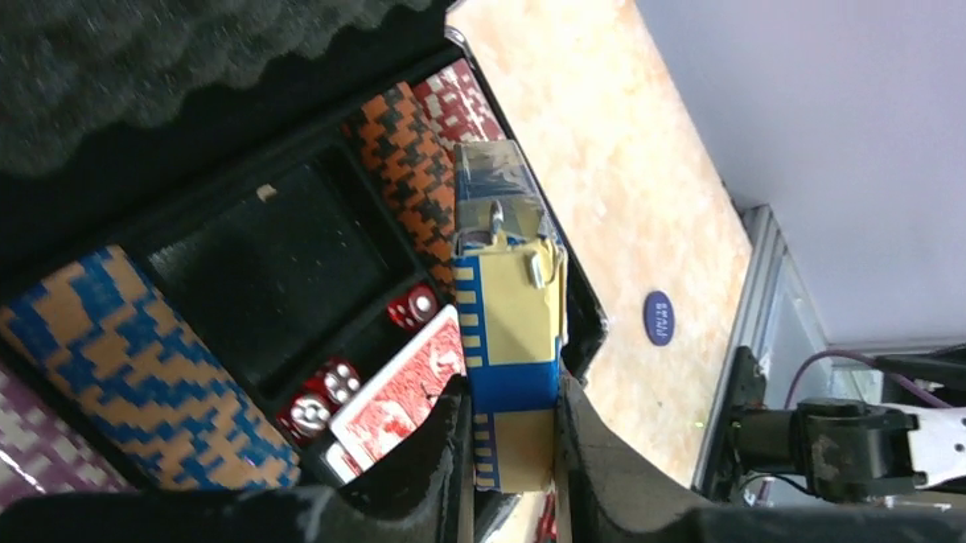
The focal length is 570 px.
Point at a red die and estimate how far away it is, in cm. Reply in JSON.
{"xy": [412, 309], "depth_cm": 27.1}
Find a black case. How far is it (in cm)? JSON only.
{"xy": [152, 190], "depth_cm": 18.0}
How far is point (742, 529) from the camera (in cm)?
3.7
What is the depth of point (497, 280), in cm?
10.9
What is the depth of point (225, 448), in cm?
18.5
